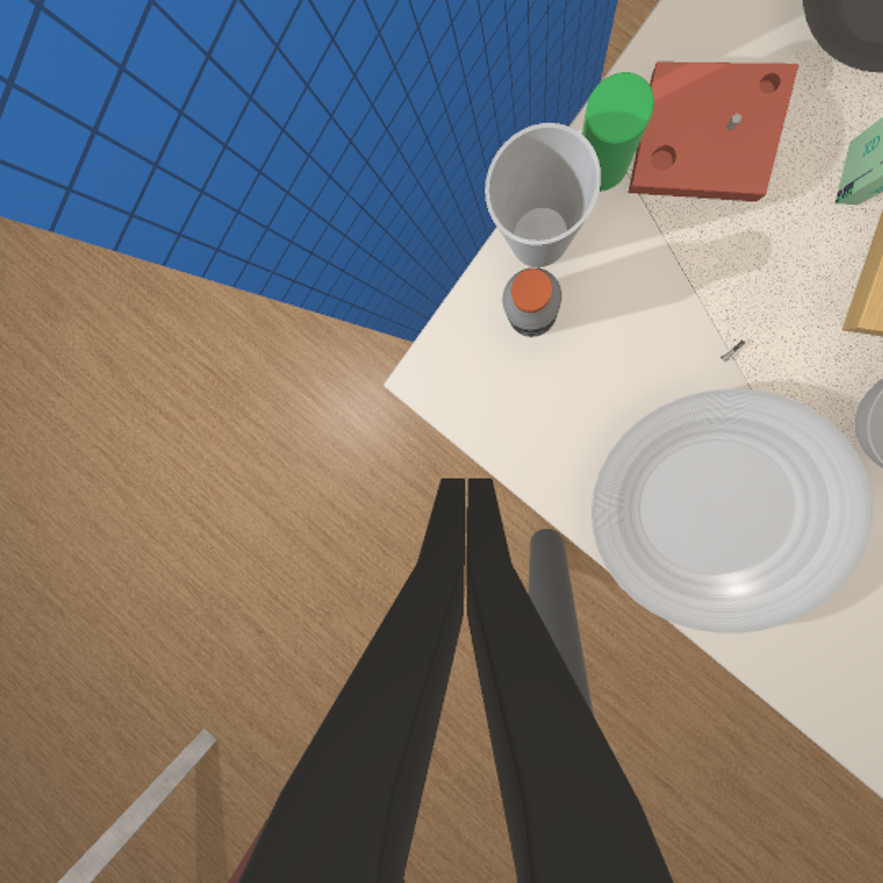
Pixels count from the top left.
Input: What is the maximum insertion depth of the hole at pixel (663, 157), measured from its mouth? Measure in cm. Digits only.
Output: 0.9
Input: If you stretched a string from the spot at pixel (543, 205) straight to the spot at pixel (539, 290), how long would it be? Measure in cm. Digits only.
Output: 13.5
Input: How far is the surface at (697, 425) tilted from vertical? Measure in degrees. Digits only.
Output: 67
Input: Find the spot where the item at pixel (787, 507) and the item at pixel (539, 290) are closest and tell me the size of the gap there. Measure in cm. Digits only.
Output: 11.9
